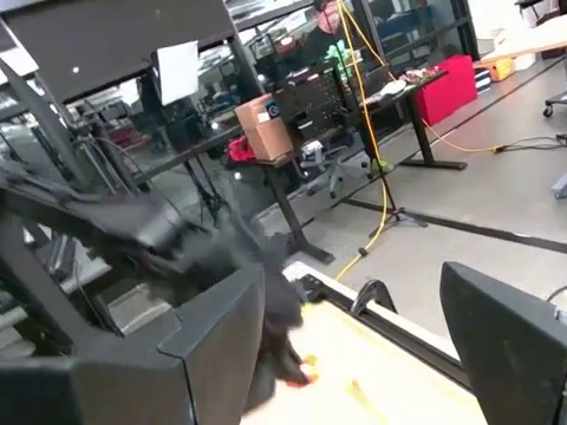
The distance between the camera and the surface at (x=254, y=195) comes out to 12.5 feet.
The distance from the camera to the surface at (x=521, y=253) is 6.0 feet.
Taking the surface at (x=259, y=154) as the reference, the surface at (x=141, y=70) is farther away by 2.6 feet.
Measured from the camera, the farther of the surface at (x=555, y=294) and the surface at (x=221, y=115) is the surface at (x=221, y=115).
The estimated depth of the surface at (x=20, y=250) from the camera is 1.7 feet.
